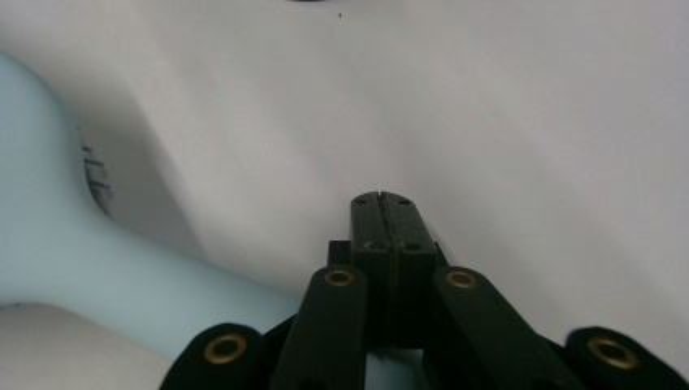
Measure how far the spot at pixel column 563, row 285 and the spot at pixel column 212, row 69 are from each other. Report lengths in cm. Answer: 14.2 centimetres
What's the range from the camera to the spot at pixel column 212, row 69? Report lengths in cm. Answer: 13.0 centimetres
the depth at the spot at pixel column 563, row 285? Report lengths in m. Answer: 0.114 metres
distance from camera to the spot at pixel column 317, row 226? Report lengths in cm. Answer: 11.5 centimetres
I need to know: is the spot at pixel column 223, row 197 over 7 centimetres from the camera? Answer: yep
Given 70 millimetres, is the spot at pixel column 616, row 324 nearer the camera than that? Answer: nope
